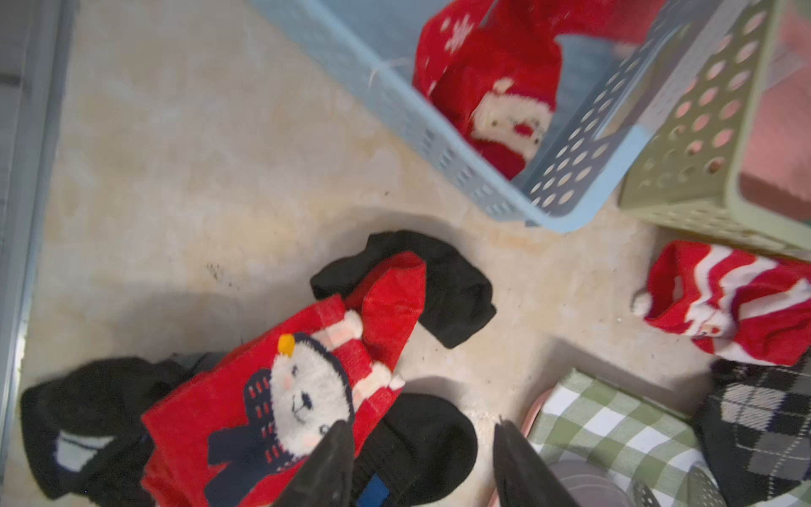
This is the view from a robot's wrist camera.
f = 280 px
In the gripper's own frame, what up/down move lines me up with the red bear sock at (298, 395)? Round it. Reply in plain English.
The gripper's vertical error to the red bear sock at (298, 395), expressed in its own frame, is 4cm down.
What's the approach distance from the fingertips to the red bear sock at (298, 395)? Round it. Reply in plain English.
The red bear sock at (298, 395) lies ahead of the gripper tips, along the gripper axis, by 5cm.
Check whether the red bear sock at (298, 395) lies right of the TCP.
No
